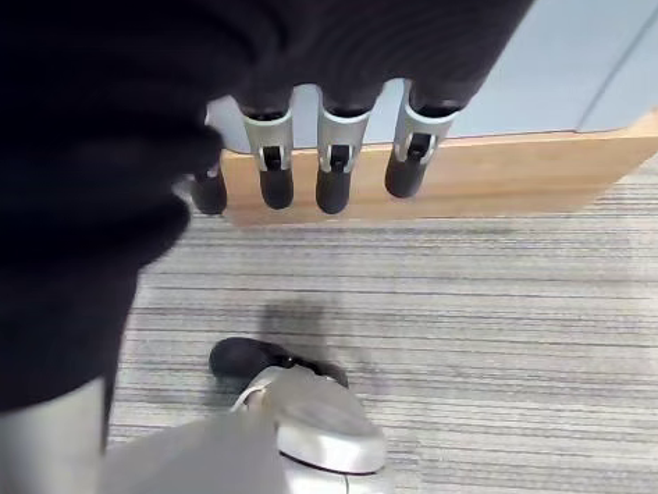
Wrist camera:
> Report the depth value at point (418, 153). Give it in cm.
The camera is 21.2 centimeters from point (418, 153).
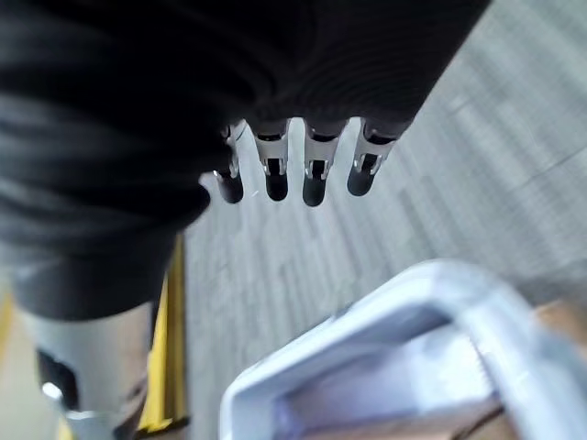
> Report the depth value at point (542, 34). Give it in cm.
The camera is 59.3 centimeters from point (542, 34).
